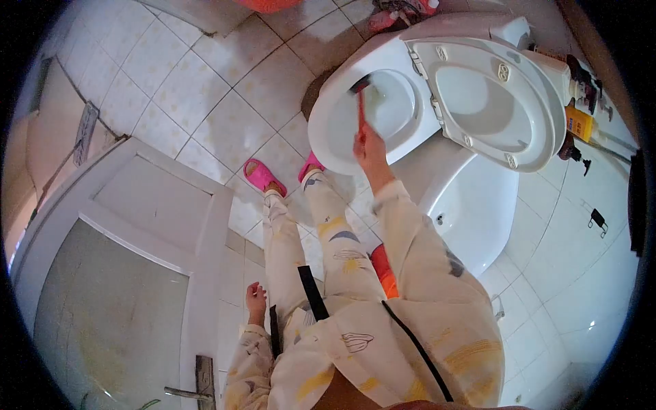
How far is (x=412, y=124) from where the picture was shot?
26.18 inches

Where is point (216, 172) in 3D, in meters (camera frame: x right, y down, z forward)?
(-0.532, -0.147, 0.929)

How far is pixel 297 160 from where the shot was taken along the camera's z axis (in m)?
1.01

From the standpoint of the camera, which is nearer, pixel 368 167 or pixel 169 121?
pixel 368 167

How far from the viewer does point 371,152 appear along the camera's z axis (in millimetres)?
459

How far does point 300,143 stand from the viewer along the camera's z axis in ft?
3.18

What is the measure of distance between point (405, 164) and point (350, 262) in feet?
1.31

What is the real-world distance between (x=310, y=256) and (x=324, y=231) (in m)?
0.63

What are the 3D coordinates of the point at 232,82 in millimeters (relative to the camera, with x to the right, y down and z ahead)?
(-398, -520, 740)

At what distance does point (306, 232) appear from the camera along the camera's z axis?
4.225 feet

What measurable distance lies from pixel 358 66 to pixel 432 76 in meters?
0.21

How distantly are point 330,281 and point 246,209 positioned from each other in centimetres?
70.9

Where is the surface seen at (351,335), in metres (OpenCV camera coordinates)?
(0.037, 0.179, 0.240)

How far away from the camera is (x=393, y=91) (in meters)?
0.66

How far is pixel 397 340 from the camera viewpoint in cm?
20.1

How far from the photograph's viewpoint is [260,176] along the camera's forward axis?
39.65 inches

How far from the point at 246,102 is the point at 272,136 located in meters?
0.21

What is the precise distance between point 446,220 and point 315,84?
130.1 cm

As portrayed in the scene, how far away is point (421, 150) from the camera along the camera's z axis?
680 millimetres
